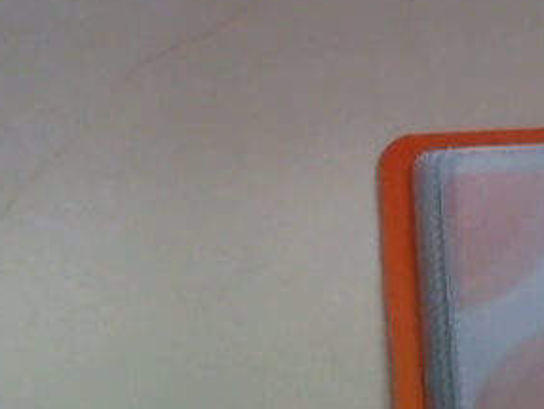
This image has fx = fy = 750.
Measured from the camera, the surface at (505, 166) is 154 mm away.
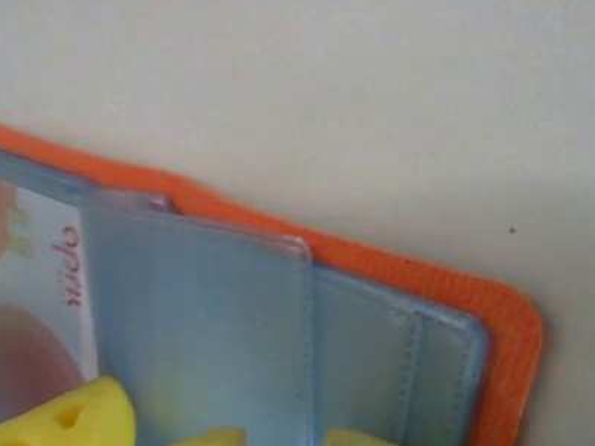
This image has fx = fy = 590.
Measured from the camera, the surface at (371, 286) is 91 mm away.
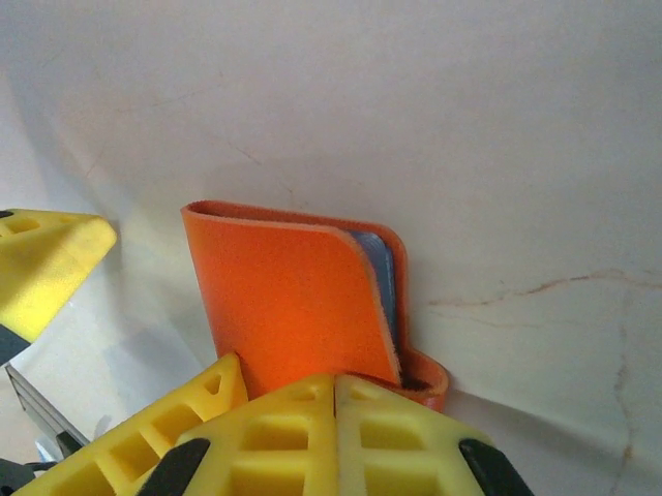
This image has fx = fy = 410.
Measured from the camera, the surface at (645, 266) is 62 mm away.
